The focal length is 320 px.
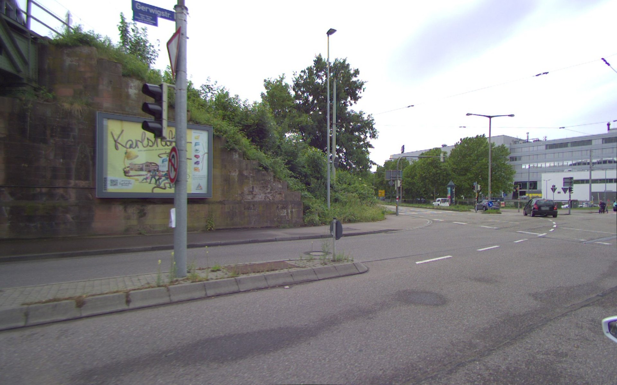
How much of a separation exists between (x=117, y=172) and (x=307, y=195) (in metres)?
9.53

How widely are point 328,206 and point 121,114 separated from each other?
34.5 feet

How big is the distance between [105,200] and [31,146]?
8.36 feet

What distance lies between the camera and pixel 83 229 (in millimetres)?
10695

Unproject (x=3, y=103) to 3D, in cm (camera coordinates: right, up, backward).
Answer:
(-935, 268, -962)

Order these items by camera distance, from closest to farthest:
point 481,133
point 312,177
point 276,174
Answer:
point 276,174, point 312,177, point 481,133

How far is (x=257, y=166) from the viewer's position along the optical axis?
557 inches

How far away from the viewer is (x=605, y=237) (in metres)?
11.8

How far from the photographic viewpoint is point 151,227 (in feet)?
38.9

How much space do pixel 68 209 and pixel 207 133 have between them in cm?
529

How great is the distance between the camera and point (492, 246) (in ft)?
30.6

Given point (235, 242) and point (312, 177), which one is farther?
point (312, 177)

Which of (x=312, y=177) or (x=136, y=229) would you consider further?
(x=312, y=177)

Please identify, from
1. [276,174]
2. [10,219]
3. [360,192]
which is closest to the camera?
[10,219]

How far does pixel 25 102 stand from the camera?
388 inches

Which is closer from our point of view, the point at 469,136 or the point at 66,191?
the point at 66,191

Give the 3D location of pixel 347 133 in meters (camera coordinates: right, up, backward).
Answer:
(4.73, 7.63, -40.80)

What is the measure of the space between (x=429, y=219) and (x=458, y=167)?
57.8m

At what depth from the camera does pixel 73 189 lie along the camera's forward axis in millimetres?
10594

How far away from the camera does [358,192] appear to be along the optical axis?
906 inches

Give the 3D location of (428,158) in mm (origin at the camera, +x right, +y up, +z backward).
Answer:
(26544, 7801, -71174)

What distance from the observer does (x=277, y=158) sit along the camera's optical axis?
15369mm

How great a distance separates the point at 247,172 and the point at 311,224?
12.8ft
